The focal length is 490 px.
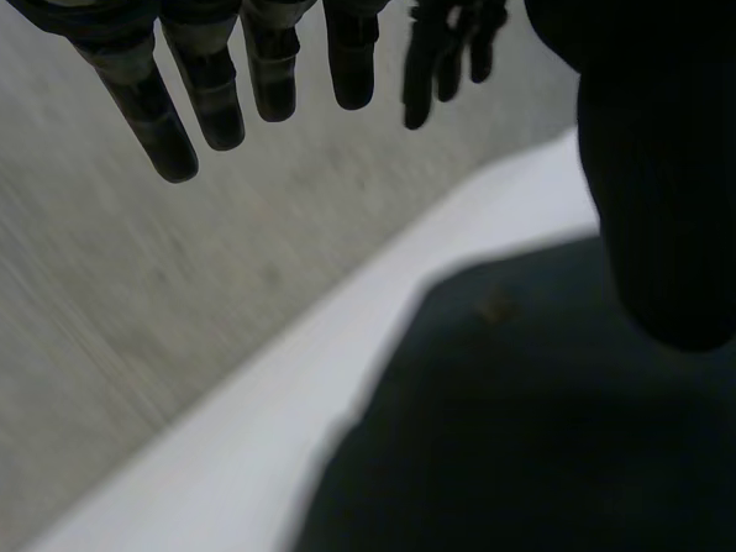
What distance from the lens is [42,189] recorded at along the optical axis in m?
0.505

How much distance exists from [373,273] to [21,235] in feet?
1.301

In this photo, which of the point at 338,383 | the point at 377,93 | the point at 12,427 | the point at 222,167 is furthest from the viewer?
the point at 377,93

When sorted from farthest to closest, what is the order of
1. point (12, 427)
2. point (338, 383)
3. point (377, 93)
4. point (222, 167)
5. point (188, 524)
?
point (377, 93) → point (222, 167) → point (12, 427) → point (338, 383) → point (188, 524)

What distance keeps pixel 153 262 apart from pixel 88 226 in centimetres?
7.7

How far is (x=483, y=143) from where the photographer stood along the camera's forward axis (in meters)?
0.883

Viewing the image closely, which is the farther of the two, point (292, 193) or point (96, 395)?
point (292, 193)

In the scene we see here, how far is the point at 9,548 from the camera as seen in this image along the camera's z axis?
1.522 ft

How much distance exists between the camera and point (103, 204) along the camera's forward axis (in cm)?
53.5

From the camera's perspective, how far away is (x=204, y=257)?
59.1 centimetres

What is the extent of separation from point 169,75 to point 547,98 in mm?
752

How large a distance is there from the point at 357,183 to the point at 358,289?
18.8 cm

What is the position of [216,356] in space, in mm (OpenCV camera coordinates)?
(-185, 98, 590)

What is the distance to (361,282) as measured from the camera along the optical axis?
0.642 meters

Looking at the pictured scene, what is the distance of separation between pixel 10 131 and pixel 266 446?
0.420m

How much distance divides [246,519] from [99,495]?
0.930 ft

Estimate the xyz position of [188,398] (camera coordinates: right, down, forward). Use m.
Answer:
(-0.213, 0.145, 0.568)

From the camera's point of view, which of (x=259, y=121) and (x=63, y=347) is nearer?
(x=63, y=347)

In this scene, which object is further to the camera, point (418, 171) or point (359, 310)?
point (418, 171)

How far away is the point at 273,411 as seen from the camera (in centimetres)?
42.6

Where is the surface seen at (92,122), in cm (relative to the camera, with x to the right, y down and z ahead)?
(-30.7, -17.0, 53.6)

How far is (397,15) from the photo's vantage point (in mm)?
794

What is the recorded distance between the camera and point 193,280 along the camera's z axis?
1.911 feet
